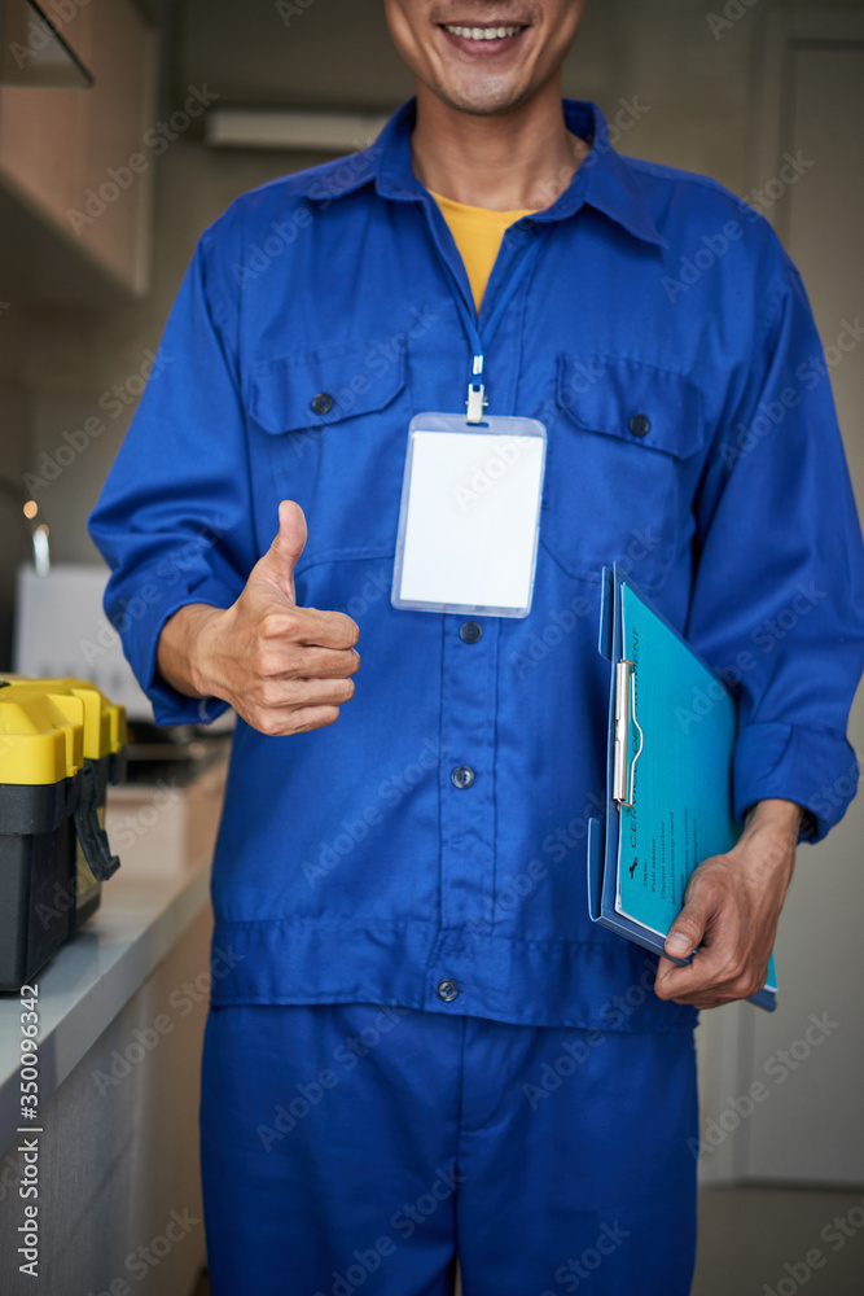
dist the blue clipboard at 658,774 to the jacket sleeve at 178,487 in m? No need to be exact. Just the number.
0.4

Please estimate the real-world length of the toolbox latch at 93,827, taking its longest visible dimension. Measure in m. No need to be exact. Just the number.
0.1

